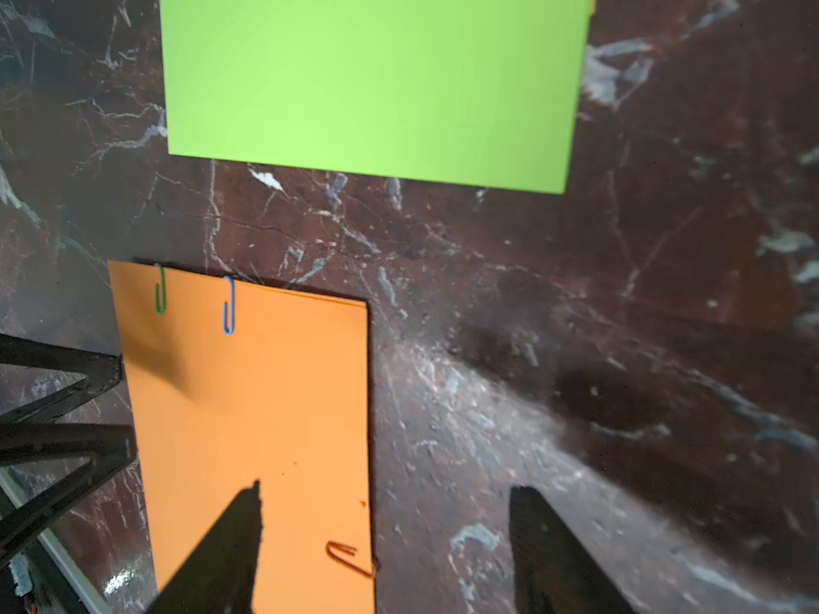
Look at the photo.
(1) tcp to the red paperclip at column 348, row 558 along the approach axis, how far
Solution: Roughly 3.4 centimeters
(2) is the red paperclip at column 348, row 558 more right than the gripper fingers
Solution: Nope
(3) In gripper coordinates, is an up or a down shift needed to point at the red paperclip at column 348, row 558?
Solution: Down
